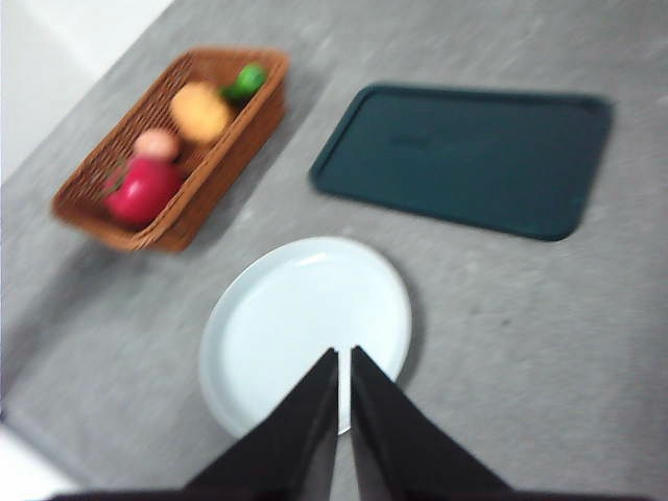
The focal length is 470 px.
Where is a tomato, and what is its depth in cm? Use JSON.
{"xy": [149, 182], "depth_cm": 49.2}
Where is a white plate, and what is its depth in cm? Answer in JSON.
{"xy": [320, 292], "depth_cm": 42.3}
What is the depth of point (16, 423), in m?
0.470
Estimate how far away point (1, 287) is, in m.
0.595
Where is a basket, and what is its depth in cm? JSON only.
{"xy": [212, 166], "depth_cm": 48.2}
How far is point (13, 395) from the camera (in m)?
0.488
